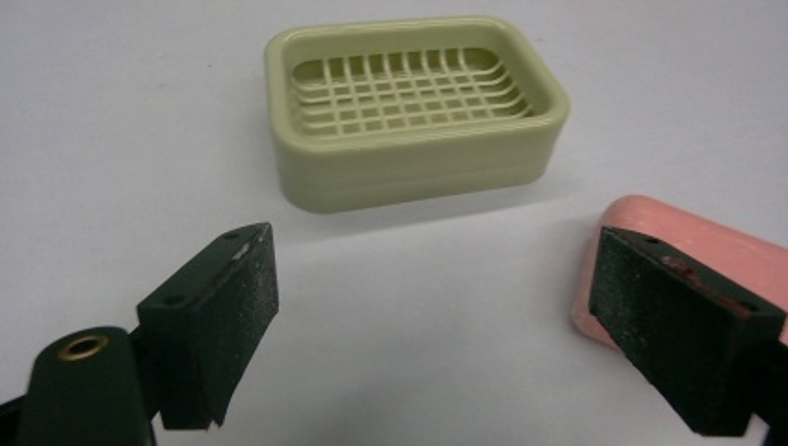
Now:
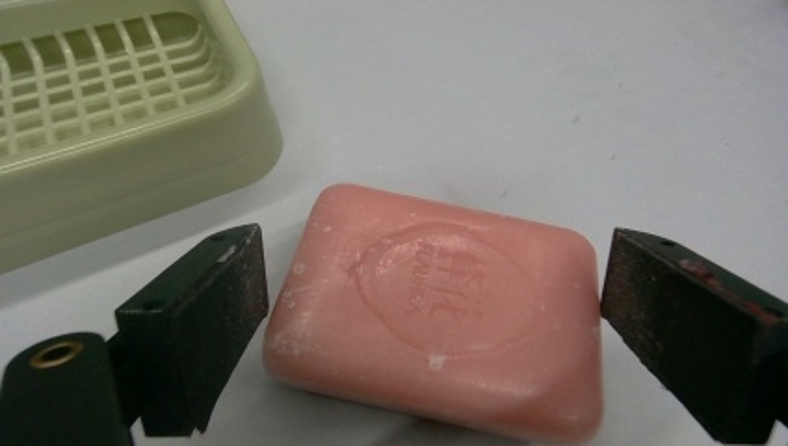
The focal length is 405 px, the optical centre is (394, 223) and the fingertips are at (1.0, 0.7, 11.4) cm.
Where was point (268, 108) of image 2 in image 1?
[559, 132]
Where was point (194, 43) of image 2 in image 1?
[493, 72]
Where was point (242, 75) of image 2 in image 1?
[557, 109]
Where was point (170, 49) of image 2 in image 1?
[475, 74]
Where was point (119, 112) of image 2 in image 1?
[449, 113]
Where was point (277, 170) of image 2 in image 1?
[546, 177]
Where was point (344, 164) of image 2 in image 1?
[599, 184]
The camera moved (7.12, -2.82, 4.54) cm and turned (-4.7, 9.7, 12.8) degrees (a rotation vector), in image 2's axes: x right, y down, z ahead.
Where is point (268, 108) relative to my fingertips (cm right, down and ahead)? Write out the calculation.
In image 1: (559, 132)
Lens distortion: small
Corrected for the turn = (559, 132) rotated by (4.7, -9.7, -12.8) degrees = (460, 76)
Parallax in x = 460 - 268 = 192 px
Pixels from centre = 460 - 394 = 66 px
Depth = (focal length × move right - pixels from centre × move ahead) / parallax = (405 × 7.12 - 66 × 4.54) / 192 = (2883.6 - 299.64) / 192 = 2583.96 / 192 = 13.5 cm
Right of the camera = (x - centre x) × depth / focal length = (268 - 394) × 13.5 / 405 = -4.2 cm
Down from the camera = (y - centre y) × depth / focal length = (108 - 223) × 13.5 / 405 = -3.8 cm
Offset = (right, down, depth) - fingertips = (-4.2, -3.8, 13.5) - (1.0, 0.7, 11.4) = (-5.2, -4.5, 2.1) cm
Between the fingers? no
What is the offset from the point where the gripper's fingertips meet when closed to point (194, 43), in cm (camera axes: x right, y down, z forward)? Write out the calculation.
In image 1: (493, 72)
Lens distortion: small
Corrected for the turn = (493, 72) rotated by (4.7, -9.7, -12.8) degrees = (386, 25)
Parallax in x = 386 - 194 = 192 px
Pixels from centre = 386 - 394 = -8 px
Depth = (focal length × move right - pixels from centre × move ahead) / parallax = (405 × 7.12 - (-8) × 4.54) / 192 = (2883.6 - (-36.32)) / 192 = 2919.92 / 192 = 15.2 cm
Right of the camera = (x - centre x) × depth / focal length = (194 - 394) × 15.2 / 405 = -7.5 cm
Down from the camera = (y - centre y) × depth / focal length = (43 - 223) × 15.2 / 405 = -6.8 cm
Offset = (right, down, depth) - fingertips = (-7.5, -6.8, 15.2) - (1.0, 0.7, 11.4) = (-8.5, -7.5, 3.8) cm
Between the fingers? no
